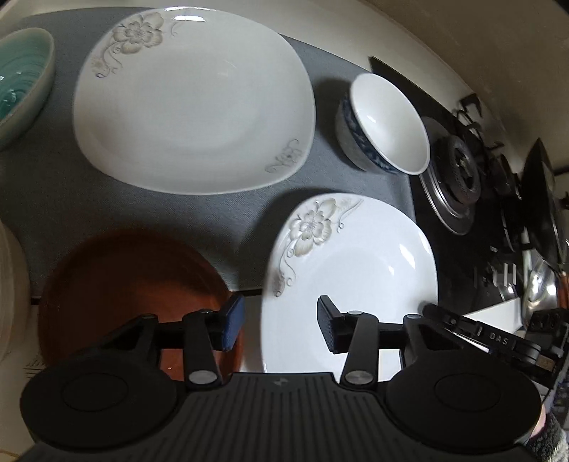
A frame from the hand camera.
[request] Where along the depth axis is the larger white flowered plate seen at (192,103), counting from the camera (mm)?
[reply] 193 millimetres.
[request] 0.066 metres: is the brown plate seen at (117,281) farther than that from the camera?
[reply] Yes.
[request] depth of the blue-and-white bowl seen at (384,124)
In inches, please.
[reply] 10.4 inches.
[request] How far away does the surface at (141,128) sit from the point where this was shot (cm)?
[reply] 17.0 centimetres.
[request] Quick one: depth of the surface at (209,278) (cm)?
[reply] 18.7 centimetres.
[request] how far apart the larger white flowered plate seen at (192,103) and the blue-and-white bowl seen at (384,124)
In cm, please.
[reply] 20.2 centimetres.
